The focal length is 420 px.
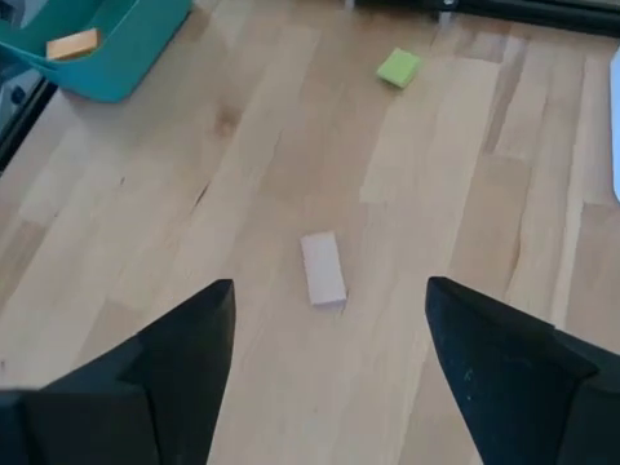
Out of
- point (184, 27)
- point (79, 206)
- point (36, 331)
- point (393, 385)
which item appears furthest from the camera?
point (184, 27)

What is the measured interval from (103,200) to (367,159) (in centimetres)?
26.8

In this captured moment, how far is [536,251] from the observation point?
1.173 ft

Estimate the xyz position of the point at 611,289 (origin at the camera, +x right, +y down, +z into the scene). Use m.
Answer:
(0.243, 0.046, 0.341)

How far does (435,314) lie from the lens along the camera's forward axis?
0.337 feet

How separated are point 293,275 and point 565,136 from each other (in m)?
0.284

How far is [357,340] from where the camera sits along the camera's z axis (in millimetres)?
345

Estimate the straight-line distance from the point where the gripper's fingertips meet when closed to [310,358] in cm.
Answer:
24.8

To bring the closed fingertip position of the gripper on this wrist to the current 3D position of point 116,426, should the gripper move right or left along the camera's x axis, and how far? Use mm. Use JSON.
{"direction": "left", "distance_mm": 29}

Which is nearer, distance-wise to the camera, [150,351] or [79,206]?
[150,351]

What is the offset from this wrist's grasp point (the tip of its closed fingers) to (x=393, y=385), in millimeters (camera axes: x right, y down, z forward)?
(59, 102, 220)

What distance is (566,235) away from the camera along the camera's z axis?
1.181ft

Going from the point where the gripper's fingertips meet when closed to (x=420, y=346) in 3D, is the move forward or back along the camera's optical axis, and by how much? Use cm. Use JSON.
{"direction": "forward", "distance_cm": 22.9}

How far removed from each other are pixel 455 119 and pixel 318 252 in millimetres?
191

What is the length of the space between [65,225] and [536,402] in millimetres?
445

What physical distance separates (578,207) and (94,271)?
443 mm

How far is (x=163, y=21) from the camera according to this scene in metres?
0.451

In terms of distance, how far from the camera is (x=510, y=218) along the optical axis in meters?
0.370

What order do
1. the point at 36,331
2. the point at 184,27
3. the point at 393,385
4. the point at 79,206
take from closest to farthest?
the point at 393,385 → the point at 36,331 → the point at 79,206 → the point at 184,27

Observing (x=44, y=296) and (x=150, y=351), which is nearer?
(x=150, y=351)

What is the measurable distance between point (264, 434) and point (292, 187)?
216 millimetres

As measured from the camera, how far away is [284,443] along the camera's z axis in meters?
0.322

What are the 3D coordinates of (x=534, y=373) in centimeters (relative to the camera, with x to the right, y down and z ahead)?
(3.6, 2.3, 6.8)

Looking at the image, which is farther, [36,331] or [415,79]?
[415,79]

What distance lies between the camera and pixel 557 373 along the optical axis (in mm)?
63

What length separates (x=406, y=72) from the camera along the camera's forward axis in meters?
0.425

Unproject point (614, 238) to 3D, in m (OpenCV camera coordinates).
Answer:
(0.255, 0.005, 0.355)
